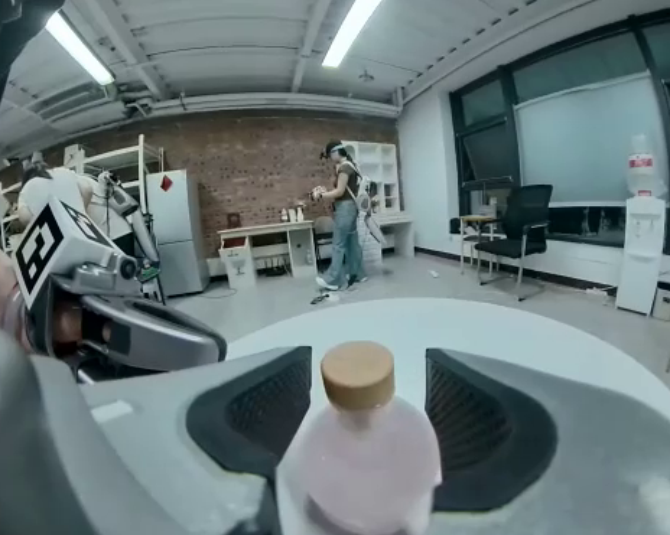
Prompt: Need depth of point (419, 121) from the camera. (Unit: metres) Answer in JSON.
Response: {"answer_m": 2.761}

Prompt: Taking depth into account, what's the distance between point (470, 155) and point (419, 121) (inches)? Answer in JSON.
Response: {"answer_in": 37.7}

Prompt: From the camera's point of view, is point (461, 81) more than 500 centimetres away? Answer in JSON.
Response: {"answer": false}

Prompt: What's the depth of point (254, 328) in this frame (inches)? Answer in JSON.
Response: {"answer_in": 67.1}

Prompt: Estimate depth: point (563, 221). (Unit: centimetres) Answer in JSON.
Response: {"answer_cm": 151.6}

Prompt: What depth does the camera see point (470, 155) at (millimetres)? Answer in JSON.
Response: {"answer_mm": 2479}

